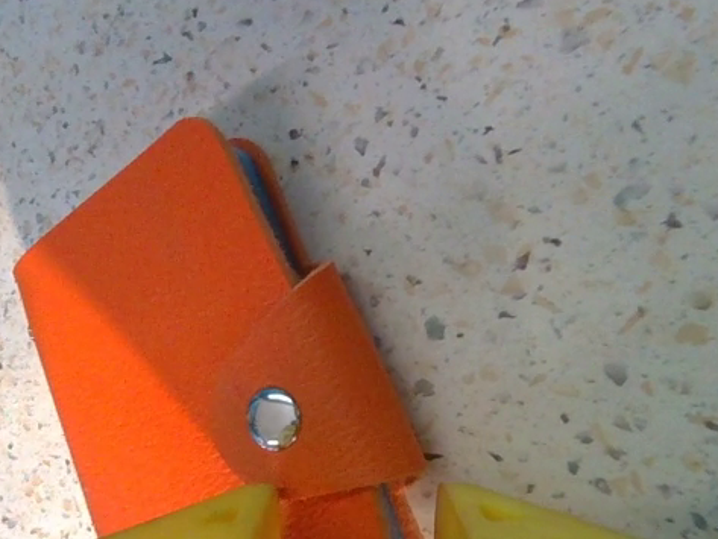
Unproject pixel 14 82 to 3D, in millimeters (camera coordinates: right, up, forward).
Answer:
(-88, 48, 151)

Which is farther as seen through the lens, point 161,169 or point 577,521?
point 161,169

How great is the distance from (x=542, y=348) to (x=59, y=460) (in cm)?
12.5

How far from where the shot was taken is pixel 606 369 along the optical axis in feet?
0.279

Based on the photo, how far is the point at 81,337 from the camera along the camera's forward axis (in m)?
0.116

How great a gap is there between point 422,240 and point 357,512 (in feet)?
0.146

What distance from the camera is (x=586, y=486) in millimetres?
87

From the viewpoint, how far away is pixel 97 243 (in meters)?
0.112

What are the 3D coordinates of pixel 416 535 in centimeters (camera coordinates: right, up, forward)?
(1.0, -4.4, 9.7)

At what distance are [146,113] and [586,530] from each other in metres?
0.114

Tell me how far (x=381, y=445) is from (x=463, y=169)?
0.146 ft

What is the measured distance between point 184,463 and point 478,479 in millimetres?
51

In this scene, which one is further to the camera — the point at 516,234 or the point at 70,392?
the point at 70,392

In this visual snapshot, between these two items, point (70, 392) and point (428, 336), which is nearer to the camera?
point (428, 336)

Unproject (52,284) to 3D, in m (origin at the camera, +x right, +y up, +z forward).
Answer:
(-0.062, -0.003, 0.119)

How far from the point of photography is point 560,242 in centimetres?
8.8

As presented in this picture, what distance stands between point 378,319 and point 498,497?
0.114ft

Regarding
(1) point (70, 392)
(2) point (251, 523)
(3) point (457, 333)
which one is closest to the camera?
(2) point (251, 523)

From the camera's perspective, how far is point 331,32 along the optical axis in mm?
105

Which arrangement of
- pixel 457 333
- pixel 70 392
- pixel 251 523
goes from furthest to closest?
pixel 70 392 > pixel 457 333 > pixel 251 523

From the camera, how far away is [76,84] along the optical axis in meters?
0.139

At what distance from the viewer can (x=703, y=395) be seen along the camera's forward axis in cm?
7.9

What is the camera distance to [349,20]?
10.4 cm
